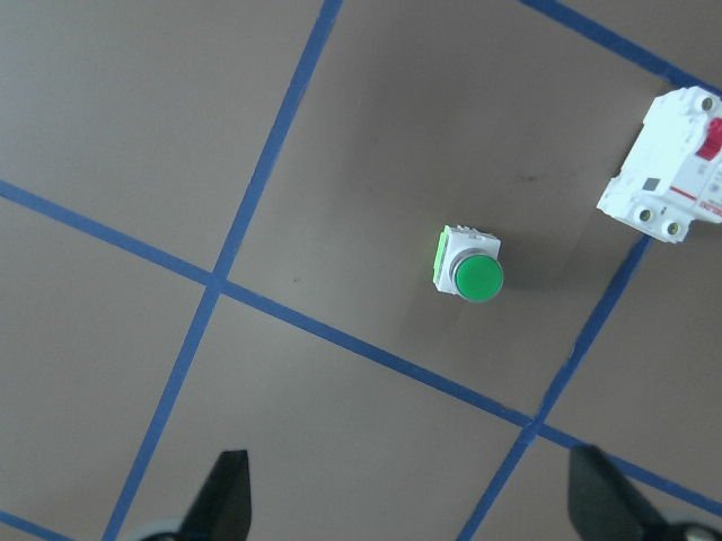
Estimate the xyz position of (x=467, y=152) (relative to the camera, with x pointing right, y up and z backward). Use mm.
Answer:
(63, 73, -329)

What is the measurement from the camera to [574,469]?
0.459 feet

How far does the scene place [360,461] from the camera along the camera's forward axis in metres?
0.381

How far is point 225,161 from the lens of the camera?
13.12 inches

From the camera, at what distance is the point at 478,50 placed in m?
0.315

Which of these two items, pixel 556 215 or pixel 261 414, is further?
pixel 261 414

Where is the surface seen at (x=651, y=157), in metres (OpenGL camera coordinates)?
(0.162, 0.063, -0.297)

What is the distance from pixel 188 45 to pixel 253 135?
2.56 inches

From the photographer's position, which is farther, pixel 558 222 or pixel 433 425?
pixel 433 425

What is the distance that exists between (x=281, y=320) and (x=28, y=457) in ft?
0.729

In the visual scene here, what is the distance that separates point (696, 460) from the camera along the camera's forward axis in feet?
1.233

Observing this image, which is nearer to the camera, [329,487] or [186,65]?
[186,65]

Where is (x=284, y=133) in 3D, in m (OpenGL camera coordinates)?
(-0.052, 0.085, -0.329)

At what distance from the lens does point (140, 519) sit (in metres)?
0.397

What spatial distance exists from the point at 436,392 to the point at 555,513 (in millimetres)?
134

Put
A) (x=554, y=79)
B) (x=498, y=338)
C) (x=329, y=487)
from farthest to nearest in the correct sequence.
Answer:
(x=329, y=487), (x=498, y=338), (x=554, y=79)

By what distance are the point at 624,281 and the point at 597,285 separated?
1.8 cm

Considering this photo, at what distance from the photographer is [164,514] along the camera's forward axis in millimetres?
396

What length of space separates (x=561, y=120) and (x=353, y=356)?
8.07 inches

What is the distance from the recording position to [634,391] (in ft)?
1.195

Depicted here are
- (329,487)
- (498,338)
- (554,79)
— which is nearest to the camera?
(554,79)

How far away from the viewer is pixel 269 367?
1.200ft

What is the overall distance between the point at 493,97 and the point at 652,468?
289 millimetres
